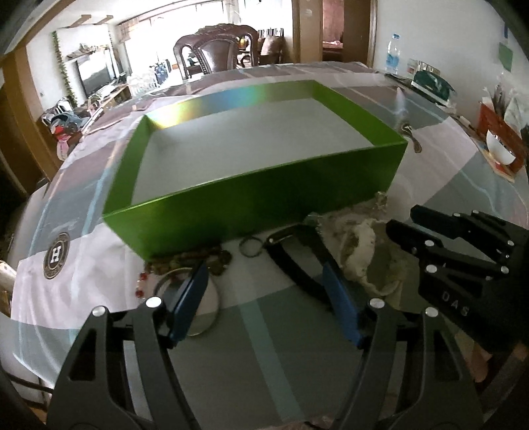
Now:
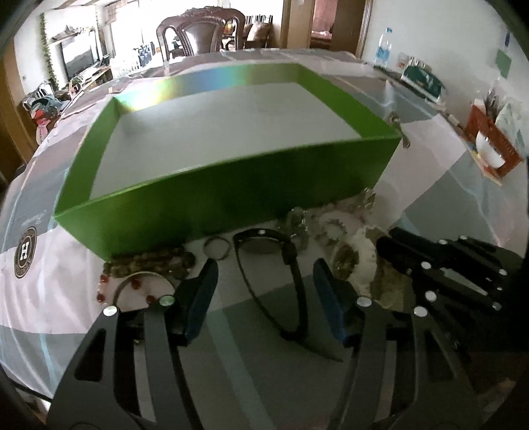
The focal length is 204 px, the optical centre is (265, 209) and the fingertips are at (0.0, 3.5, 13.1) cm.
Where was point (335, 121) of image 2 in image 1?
[349, 131]
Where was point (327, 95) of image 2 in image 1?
[341, 108]
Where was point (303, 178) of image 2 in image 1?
[323, 183]
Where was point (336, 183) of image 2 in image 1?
[352, 188]
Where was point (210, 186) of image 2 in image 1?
[240, 193]
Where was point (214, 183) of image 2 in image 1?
[243, 190]
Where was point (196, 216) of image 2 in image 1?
[229, 219]
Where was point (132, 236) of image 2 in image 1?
[171, 237]
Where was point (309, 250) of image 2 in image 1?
[328, 246]
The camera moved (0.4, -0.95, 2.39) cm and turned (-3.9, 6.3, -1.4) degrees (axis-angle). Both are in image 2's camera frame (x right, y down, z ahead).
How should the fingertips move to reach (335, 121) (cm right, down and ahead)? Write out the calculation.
Match in image 1: (349, 131)
Lens distortion: too large to triangulate
Estimated depth ~ 22.2 cm
Right of the camera ~ 8.6 cm
Down from the camera ~ -10.8 cm
Offset = (right, down, depth) - fingertips = (8.6, -10.8, 22.2) - (0.0, 3.5, 13.1) = (8.6, -14.3, 9.1) cm
If I closed now, would that point be between the fingertips? no
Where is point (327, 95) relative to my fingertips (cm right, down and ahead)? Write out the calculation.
Match in image 1: (341, 108)
Lens distortion: too large to triangulate
Estimated depth ~ 21.9 cm
Right of the camera ~ 7.9 cm
Down from the camera ~ -14.4 cm
Offset = (right, down, depth) - fingertips = (7.9, -14.4, 21.9) - (0.0, 3.5, 13.1) = (7.9, -17.9, 8.8) cm
If I closed now, would that point be between the fingertips? no
